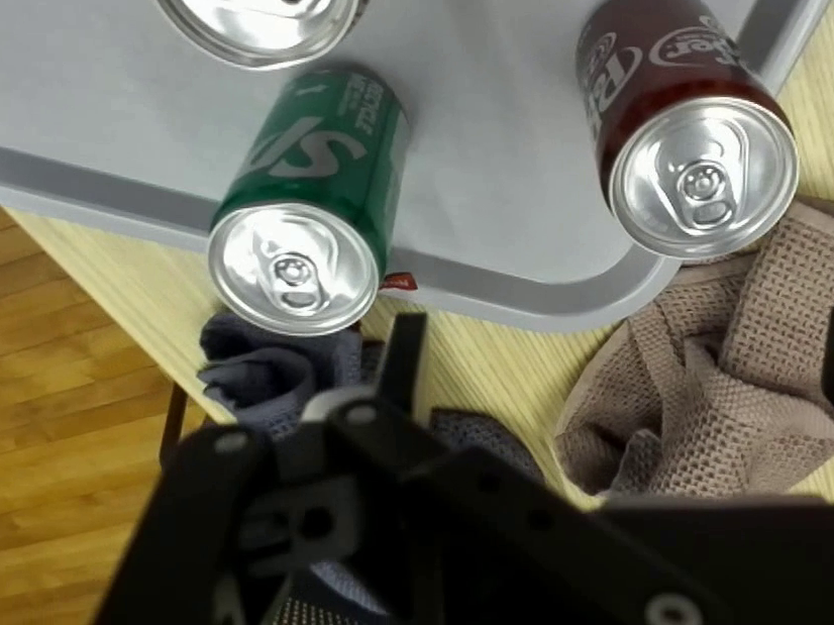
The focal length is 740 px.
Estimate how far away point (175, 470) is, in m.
0.099
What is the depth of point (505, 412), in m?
0.424
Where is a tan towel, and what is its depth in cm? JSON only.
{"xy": [746, 375], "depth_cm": 33.3}
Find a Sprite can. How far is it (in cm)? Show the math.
Pixel: (311, 193)
Edge pixels: (231, 185), (394, 212)
Apparent size = √((394 - 231)² + (212 - 185)²) = 165 px
Physical size ≈ 5.2 cm
Distance from the camera = focal length × physical size / apparent size = 740 × 5.2 / 165 = 23.3 cm
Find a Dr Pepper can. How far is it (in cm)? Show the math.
Pixel: (695, 123)
Edge pixels: (600, 179), (747, 72)
Apparent size = √((747 - 600)² + (179 - 72)²) = 182 px
Physical size ≈ 5.1 cm
Distance from the camera = focal length × physical size / apparent size = 740 × 5.1 / 182 = 20.7 cm
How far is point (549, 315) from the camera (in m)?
0.360
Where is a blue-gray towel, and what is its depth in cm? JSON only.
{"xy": [271, 370], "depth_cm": 36.4}
